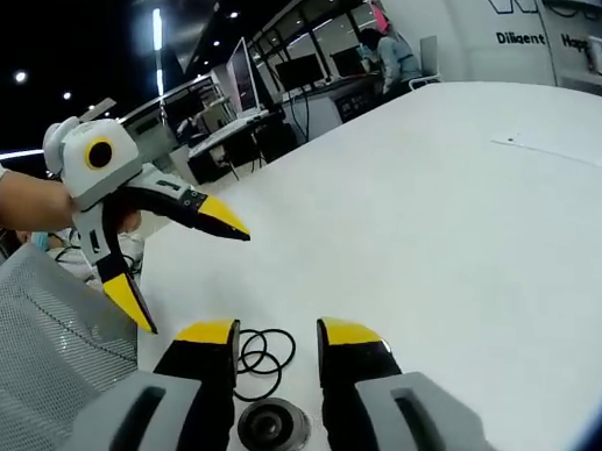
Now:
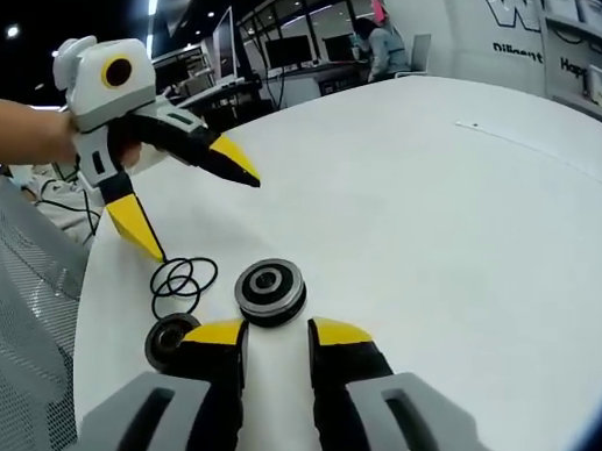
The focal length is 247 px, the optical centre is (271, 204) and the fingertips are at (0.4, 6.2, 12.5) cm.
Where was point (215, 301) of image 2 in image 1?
[300, 378]
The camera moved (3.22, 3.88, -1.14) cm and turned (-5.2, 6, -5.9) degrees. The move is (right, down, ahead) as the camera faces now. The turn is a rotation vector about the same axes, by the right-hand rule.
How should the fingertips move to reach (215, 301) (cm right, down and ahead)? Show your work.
Match in image 1: (300, 378)
Lens distortion: too large to triangulate
Depth by eye ≈ 15.9 cm
Right of the camera ≈ -3.8 cm
Down from the camera ≈ 6.8 cm
Offset = (right, down, depth) - fingertips = (-3.8, 6.8, 15.9) - (0.4, 6.2, 12.5) = (-4.2, 0.6, 3.4) cm
Between the fingers? no
